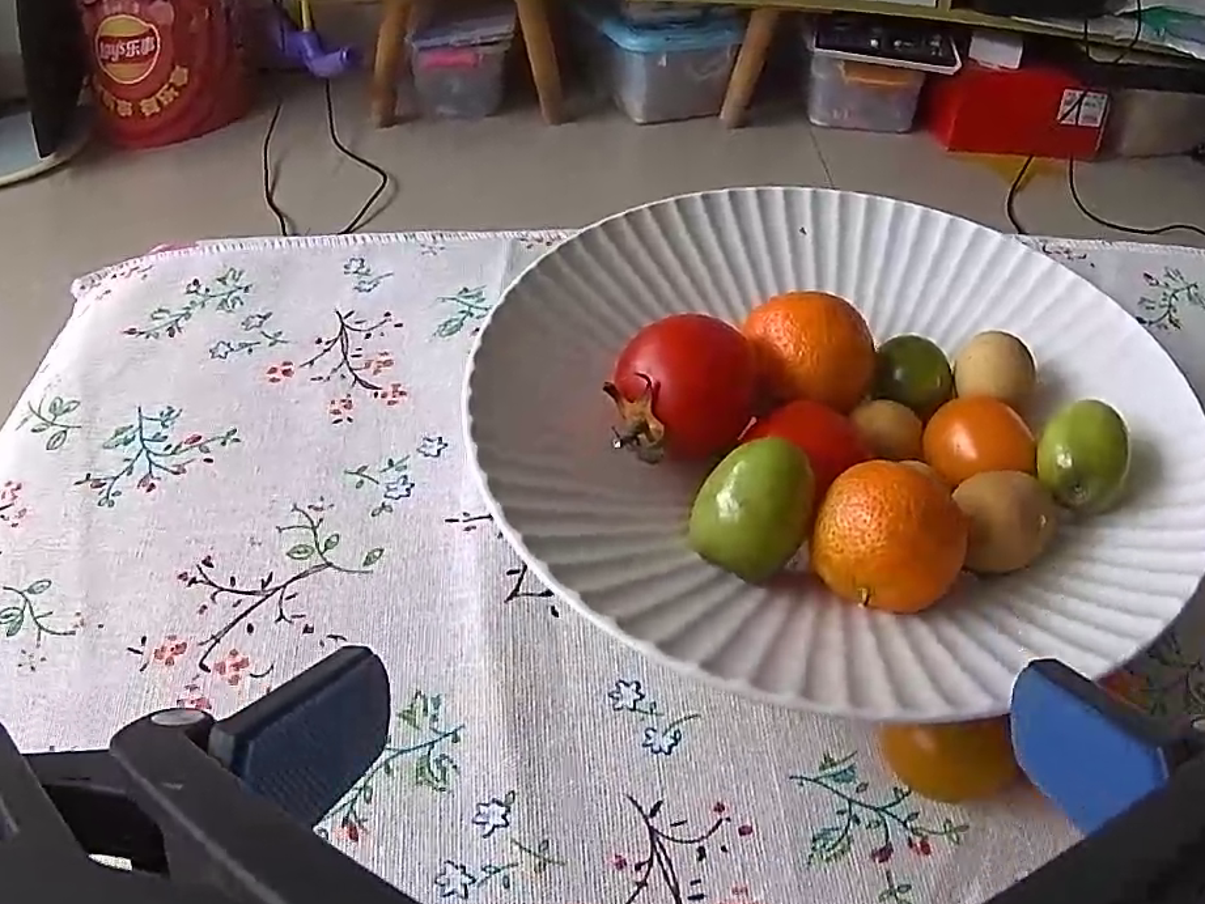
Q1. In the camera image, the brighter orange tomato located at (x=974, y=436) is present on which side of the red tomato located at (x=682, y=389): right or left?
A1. Right.

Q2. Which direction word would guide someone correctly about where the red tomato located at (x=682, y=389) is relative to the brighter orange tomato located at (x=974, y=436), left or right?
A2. Left.

